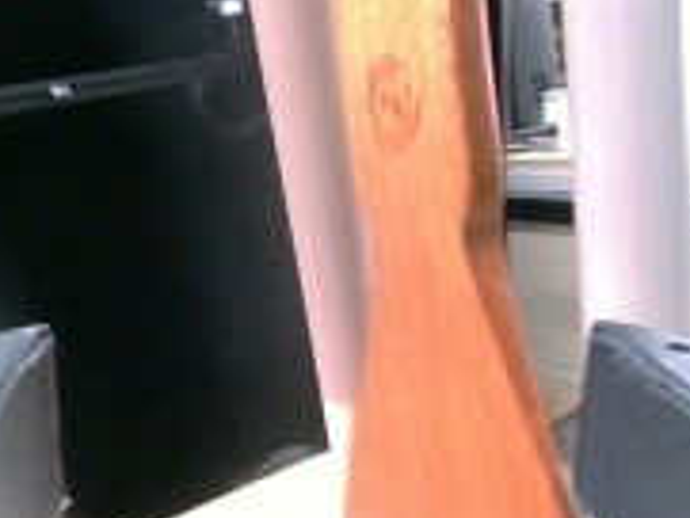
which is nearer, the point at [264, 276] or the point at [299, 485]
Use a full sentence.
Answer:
From the camera's viewpoint, the closer of the point at [264, 276] and the point at [299, 485] is the point at [299, 485].
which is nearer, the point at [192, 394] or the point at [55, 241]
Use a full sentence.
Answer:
From the camera's viewpoint, the closer of the point at [192, 394] and the point at [55, 241] is the point at [55, 241].
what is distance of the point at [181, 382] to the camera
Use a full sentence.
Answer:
Measured from the camera, the point at [181, 382] is 1.60m away.
